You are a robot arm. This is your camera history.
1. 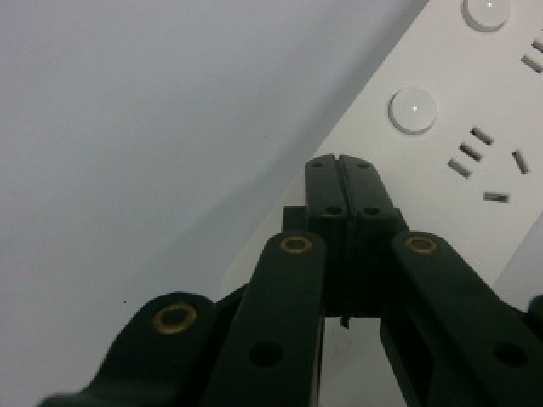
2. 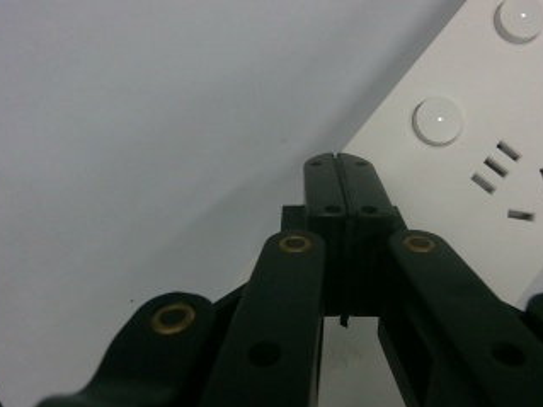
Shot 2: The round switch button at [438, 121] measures 1.5 centimetres across.
